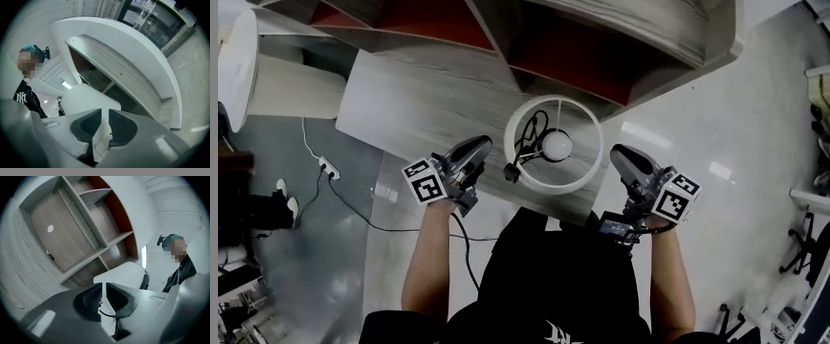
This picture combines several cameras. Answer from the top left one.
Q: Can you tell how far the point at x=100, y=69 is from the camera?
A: 0.141 m
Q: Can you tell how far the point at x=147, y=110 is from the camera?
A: 0.129 m
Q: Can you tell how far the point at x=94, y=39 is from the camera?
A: 0.193 m
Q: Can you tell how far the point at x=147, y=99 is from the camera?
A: 0.142 m
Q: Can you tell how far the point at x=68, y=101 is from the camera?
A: 0.122 m
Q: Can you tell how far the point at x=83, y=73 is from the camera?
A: 0.381 m
